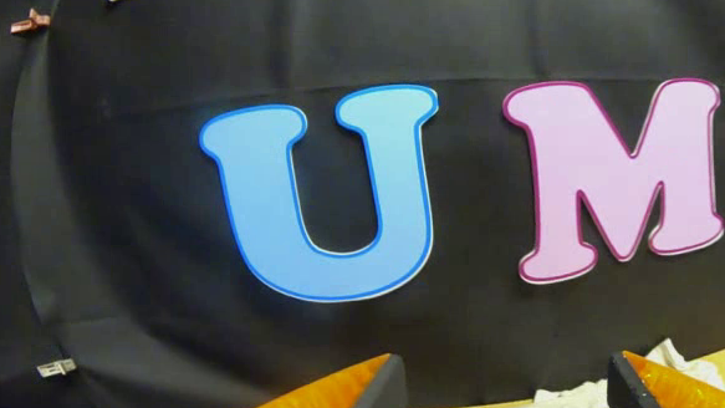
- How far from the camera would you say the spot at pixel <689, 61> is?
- 38.9 centimeters
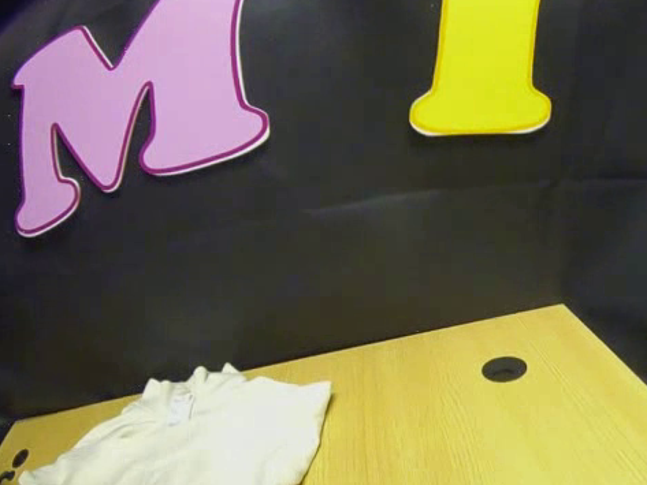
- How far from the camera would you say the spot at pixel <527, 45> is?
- 44.4 centimeters
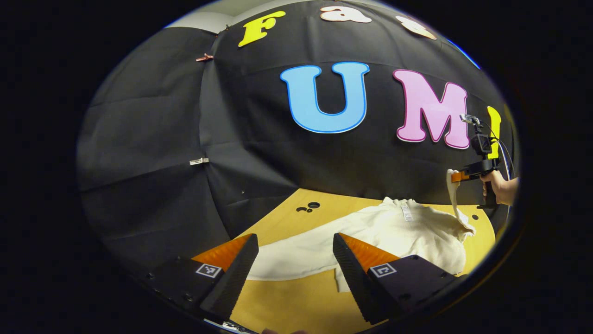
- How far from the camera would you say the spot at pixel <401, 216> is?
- 45.6 centimeters
